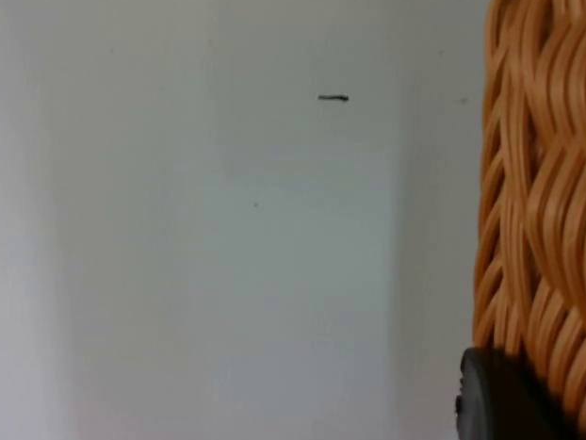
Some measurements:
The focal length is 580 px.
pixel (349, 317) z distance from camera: 28.0cm
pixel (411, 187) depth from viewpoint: 27.5cm
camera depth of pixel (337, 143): 25.4cm
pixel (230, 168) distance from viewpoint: 23.7cm
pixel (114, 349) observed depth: 23.7cm
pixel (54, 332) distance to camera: 22.6cm
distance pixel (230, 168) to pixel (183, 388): 10.0cm
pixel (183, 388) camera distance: 25.4cm
